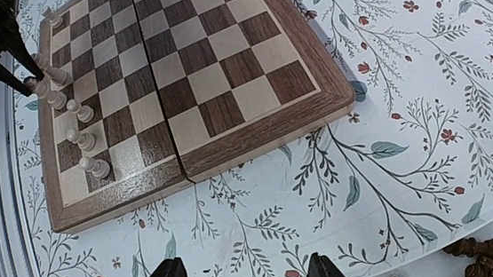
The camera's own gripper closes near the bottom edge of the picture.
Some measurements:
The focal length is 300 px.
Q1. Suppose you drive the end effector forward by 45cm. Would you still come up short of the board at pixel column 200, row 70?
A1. Nope.

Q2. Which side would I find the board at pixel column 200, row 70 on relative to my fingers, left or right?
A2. Left.

